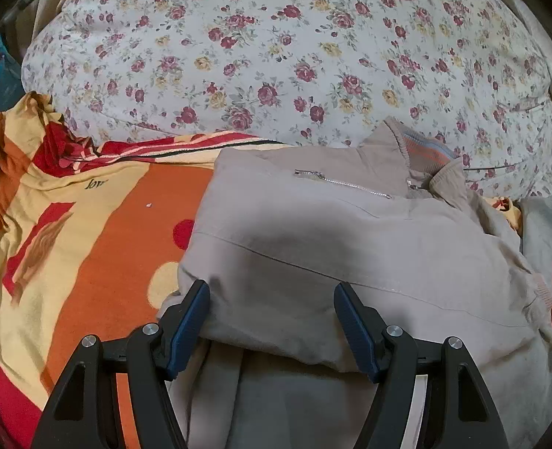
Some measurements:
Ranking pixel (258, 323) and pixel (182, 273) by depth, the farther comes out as pixel (182, 273).
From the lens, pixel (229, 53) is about 237 mm away.
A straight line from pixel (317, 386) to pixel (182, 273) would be 101 mm long.
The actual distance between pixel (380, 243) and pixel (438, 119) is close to 255 mm.
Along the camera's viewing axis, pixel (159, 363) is 58 mm out.
